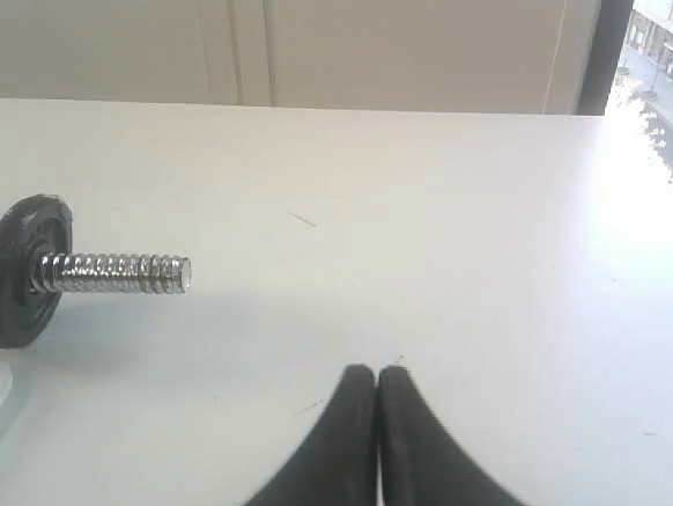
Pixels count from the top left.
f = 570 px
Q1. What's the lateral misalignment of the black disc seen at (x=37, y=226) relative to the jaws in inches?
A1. 6.8 to the left

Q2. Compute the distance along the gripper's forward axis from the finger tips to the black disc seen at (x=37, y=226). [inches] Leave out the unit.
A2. 7.5

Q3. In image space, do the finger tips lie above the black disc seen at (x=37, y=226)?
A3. no

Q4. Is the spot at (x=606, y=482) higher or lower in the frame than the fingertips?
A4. lower

